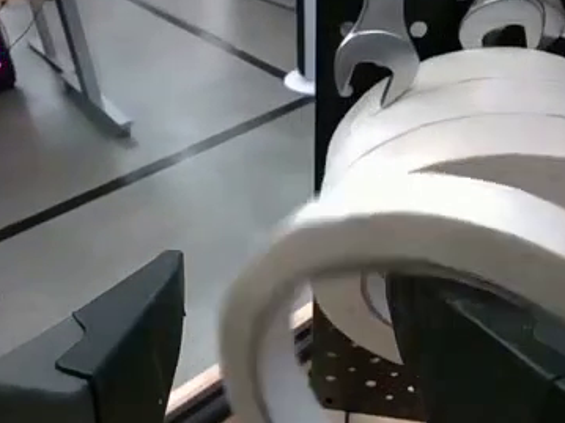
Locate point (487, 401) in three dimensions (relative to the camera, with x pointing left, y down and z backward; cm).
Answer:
(-2.8, 2.7, -7.4)

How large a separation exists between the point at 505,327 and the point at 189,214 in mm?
1781

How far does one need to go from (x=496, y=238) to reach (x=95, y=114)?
2.548 m

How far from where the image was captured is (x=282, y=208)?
1.832 metres

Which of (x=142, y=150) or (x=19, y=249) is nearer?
(x=19, y=249)

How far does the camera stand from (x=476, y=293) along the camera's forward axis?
87mm

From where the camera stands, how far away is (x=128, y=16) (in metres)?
3.410

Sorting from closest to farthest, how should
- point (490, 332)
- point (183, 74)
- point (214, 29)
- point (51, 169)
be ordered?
point (490, 332)
point (51, 169)
point (183, 74)
point (214, 29)

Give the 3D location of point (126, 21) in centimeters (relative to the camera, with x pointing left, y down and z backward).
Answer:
(105.8, -128.9, -332.7)

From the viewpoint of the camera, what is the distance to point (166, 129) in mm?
2262

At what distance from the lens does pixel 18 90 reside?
2.634 meters

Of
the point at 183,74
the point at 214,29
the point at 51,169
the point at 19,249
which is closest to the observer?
the point at 19,249

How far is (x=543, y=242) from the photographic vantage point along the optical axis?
0.276 feet

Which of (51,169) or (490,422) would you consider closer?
(490,422)

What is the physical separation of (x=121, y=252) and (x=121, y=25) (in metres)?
2.153

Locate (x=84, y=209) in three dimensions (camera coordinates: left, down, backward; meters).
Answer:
(0.742, -0.006, -1.857)

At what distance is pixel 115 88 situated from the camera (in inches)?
102.23

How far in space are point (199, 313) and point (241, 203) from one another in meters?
0.503

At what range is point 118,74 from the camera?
2.729 meters

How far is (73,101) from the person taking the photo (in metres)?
2.514

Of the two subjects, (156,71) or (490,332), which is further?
(156,71)

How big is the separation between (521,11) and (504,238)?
3.98 inches
